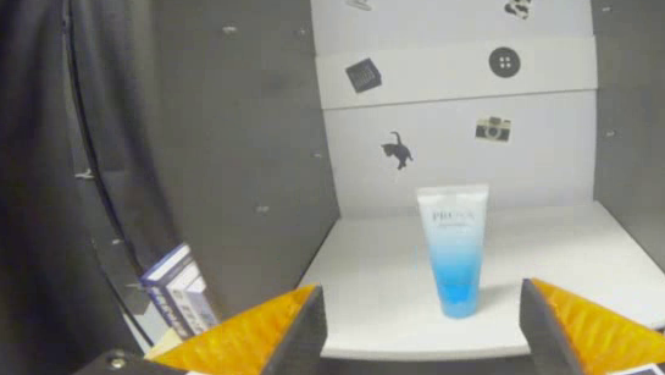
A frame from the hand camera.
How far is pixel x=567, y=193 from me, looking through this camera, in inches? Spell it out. Eighteen inches.
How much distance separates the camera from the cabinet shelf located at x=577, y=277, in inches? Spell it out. Twelve inches.
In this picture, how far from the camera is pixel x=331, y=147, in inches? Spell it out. Twenty inches.
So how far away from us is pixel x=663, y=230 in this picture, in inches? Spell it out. Ten inches.
